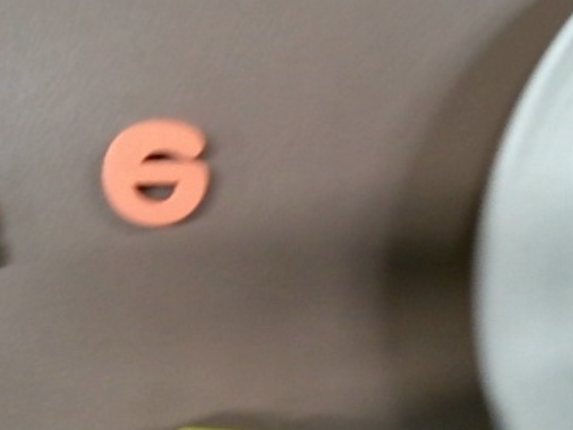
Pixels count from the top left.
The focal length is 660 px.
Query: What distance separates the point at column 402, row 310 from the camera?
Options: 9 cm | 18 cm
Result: 18 cm
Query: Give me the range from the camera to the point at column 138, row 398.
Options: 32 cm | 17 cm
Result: 17 cm
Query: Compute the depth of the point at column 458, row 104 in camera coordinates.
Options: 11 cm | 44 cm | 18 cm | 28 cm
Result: 18 cm
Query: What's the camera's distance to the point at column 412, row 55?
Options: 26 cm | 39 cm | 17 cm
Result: 17 cm
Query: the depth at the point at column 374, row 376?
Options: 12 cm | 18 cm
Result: 18 cm
